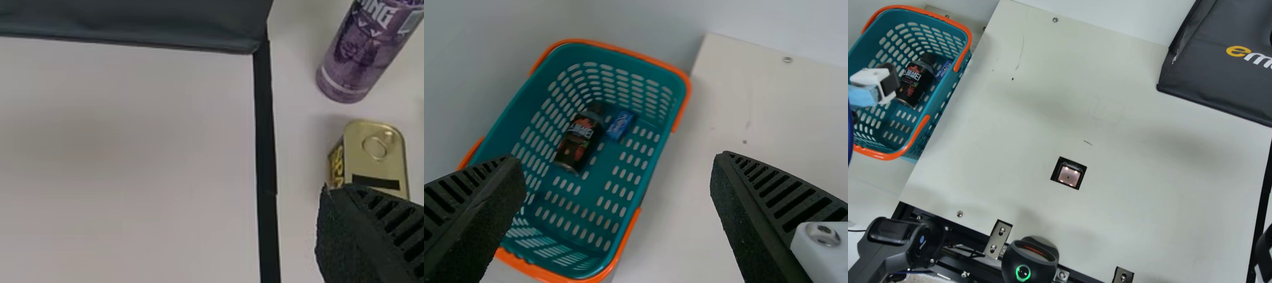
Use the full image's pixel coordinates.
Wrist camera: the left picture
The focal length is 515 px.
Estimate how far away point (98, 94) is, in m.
0.506
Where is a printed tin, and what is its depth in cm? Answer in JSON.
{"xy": [371, 157], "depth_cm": 44.7}
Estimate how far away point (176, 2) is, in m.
0.485
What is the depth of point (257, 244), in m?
0.452
